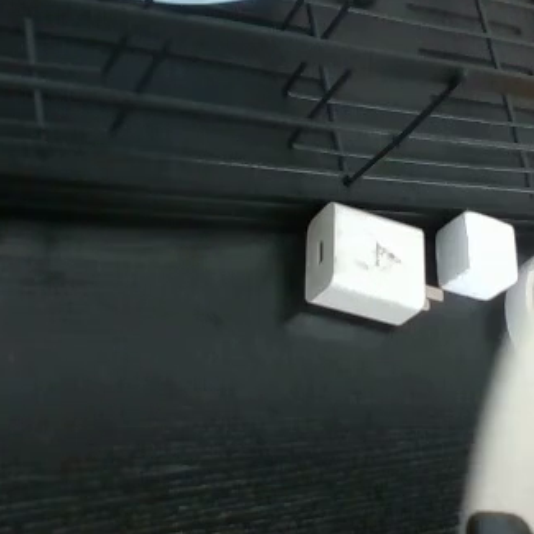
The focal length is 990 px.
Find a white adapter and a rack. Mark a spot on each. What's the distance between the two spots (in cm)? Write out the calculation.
White adapter: pixel (367, 260), depth ≈ 49.0 cm
Rack: pixel (212, 96), depth ≈ 52.0 cm
Difference across the image ≈ 11.9 cm
Depth difference = 52.0 − 49.0 = 3.0 cm
Distance = √(difference across the image² + depth difference²) = √(11.9² + 3.0²) = 12.3 cm
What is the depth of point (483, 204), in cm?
58.5
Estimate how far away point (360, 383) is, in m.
0.500
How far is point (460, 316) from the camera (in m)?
0.551
